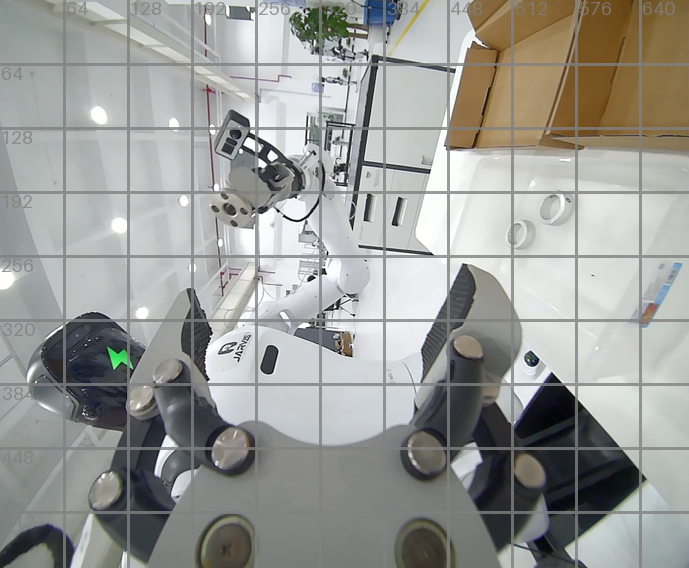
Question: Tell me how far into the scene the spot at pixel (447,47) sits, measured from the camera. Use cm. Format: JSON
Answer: {"result_cm": 205.8}

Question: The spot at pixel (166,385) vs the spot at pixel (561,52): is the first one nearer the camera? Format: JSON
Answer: {"result": true}

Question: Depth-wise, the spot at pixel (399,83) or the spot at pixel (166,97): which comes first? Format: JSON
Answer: {"result": "spot at pixel (399,83)"}

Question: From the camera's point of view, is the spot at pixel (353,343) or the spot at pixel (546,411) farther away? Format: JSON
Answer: {"result": "spot at pixel (353,343)"}

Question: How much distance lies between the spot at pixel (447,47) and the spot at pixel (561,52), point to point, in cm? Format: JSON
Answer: {"result_cm": 244.1}

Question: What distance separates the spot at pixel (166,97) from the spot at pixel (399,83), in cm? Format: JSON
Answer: {"result_cm": 546.1}

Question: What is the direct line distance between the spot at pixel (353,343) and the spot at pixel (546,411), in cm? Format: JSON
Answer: {"result_cm": 458.1}

